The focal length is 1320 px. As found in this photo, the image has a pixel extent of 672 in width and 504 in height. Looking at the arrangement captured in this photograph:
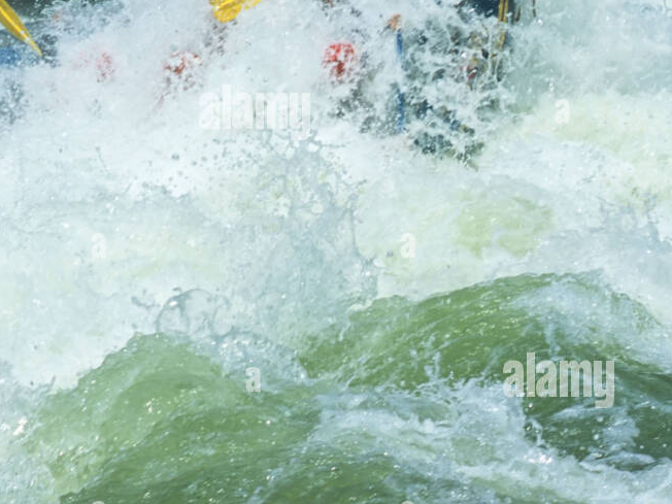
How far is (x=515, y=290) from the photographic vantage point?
17.4 feet

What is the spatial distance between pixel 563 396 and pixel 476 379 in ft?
0.98

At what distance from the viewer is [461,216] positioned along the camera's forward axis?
6.08m

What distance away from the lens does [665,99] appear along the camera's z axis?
805 centimetres

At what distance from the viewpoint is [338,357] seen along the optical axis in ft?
16.0

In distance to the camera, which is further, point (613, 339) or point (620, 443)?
point (613, 339)

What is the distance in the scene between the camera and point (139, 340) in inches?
182

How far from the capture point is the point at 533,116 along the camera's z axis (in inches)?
313

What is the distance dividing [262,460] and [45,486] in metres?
0.63

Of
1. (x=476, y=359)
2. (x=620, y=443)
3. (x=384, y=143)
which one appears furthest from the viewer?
(x=384, y=143)

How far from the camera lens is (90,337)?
4628mm

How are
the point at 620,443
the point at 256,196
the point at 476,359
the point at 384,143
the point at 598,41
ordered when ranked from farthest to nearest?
the point at 598,41 → the point at 384,143 → the point at 256,196 → the point at 476,359 → the point at 620,443

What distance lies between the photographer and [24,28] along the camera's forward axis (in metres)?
7.68

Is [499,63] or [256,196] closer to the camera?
[256,196]

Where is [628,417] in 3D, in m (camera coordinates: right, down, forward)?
(0.89, 0.50, 4.15)

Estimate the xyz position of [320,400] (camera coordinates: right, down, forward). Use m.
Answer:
(-0.05, 0.47, 4.29)

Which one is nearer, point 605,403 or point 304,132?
point 605,403

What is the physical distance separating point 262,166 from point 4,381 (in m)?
2.04

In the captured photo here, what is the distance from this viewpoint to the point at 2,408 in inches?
163

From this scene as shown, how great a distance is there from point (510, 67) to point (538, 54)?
1.38 ft

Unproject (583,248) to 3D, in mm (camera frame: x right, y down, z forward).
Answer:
(1033, -16, 5618)

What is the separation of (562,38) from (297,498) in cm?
549

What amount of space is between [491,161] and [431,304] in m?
2.03
